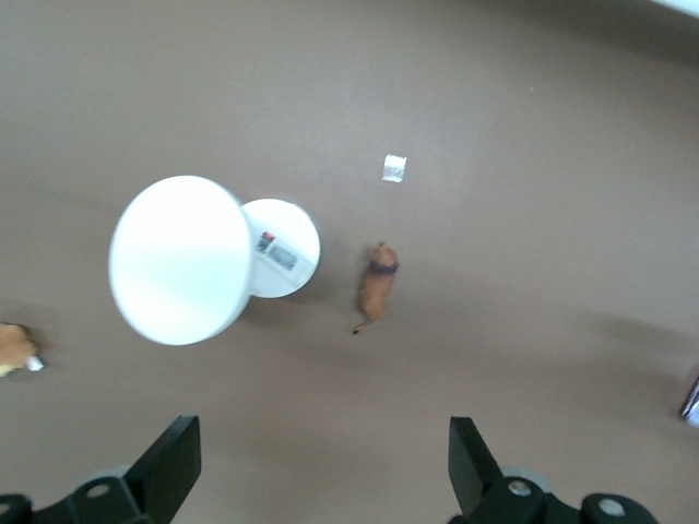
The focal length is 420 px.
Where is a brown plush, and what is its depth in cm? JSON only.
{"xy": [379, 277], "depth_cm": 48.3}
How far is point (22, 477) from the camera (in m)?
0.564
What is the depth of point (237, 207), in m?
0.278
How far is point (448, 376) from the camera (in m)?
0.564
